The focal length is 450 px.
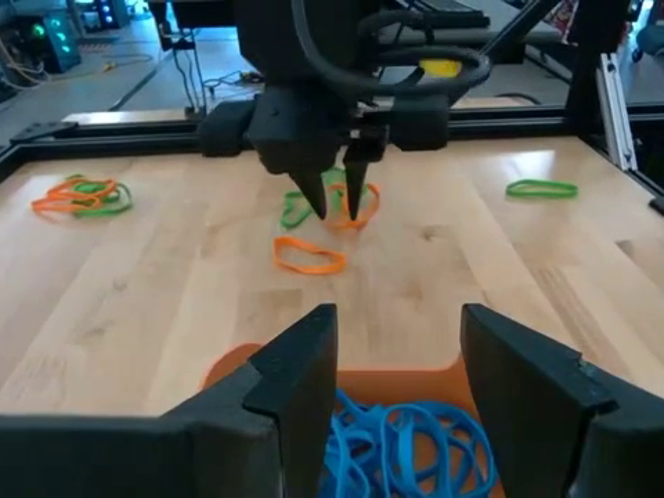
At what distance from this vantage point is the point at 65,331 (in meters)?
0.331

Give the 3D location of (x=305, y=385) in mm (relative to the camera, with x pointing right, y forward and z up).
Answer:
(-4, 69, -21)

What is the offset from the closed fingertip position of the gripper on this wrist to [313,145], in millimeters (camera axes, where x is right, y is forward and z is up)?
(-28, 158, 81)

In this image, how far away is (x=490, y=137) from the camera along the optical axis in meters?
0.587

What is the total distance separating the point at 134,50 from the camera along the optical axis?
15.944ft

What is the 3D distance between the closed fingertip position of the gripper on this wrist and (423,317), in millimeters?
223

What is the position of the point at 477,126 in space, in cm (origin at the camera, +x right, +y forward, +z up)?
(19.3, 58.1, 16.2)

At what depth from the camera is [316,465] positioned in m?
0.082

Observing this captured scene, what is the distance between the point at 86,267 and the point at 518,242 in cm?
37.7

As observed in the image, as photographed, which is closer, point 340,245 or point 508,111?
point 340,245

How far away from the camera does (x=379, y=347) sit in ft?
0.991

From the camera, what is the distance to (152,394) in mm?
281

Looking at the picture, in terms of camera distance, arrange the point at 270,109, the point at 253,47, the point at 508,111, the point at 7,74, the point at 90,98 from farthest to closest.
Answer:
the point at 7,74
the point at 90,98
the point at 508,111
the point at 270,109
the point at 253,47

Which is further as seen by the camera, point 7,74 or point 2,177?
point 7,74

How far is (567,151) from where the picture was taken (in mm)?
548

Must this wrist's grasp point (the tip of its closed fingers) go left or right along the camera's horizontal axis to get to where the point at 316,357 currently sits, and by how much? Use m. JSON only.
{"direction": "left", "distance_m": 0.020}

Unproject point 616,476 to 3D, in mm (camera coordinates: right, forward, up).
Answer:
(34, 51, -27)

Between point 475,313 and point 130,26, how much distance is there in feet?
21.329

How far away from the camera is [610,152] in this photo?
520 millimetres

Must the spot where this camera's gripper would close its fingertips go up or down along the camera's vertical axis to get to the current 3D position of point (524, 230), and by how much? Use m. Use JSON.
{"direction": "up", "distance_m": 0.038}

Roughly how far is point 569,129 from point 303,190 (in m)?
0.422

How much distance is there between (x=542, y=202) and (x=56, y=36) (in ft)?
16.329

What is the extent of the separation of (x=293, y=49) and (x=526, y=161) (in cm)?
39.5

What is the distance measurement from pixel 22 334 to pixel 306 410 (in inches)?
13.42

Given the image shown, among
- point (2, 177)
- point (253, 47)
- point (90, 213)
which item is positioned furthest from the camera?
point (2, 177)

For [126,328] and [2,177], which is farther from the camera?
[2,177]

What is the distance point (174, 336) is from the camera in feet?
1.052
